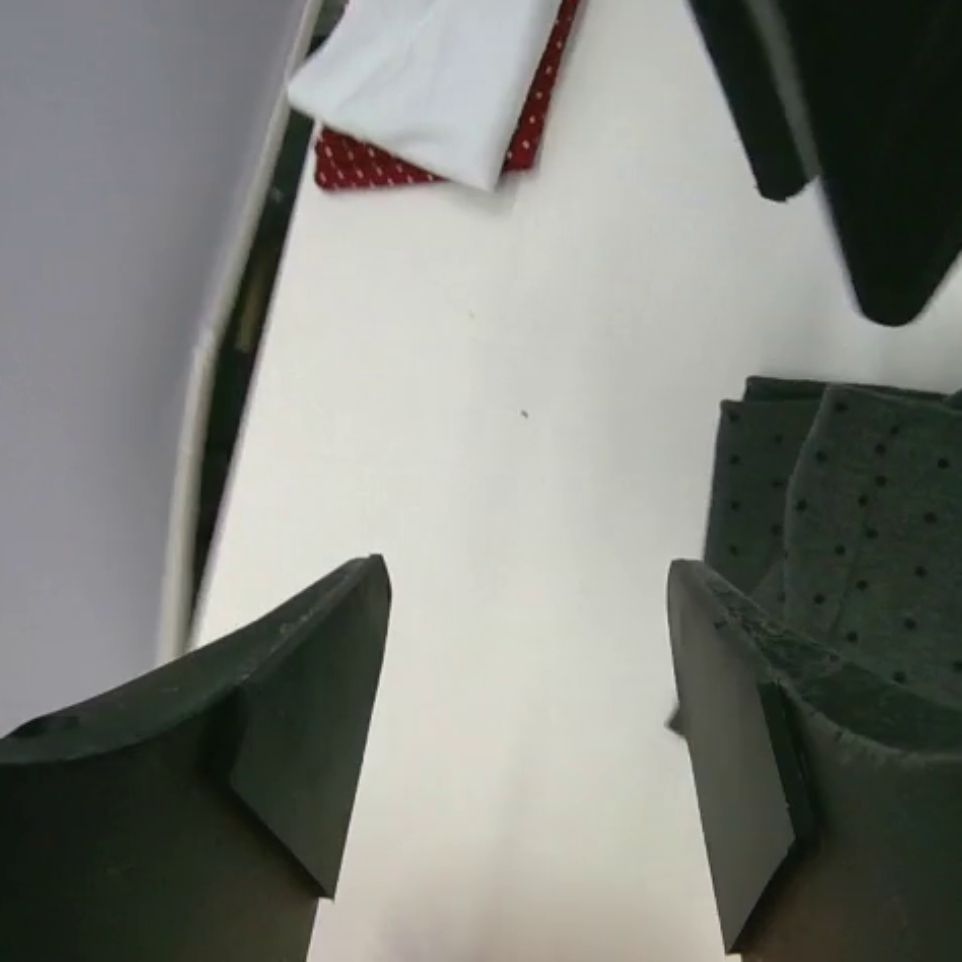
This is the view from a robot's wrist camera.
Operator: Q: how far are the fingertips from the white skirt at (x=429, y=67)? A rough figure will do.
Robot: I estimate 0.45m.
